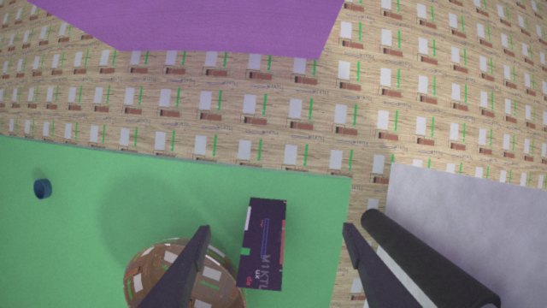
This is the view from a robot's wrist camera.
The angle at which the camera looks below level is 87°.
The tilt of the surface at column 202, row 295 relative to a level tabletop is 0°.
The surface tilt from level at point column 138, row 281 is 77°.
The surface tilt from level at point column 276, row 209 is 52°.
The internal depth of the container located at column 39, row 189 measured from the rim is 13 millimeters.
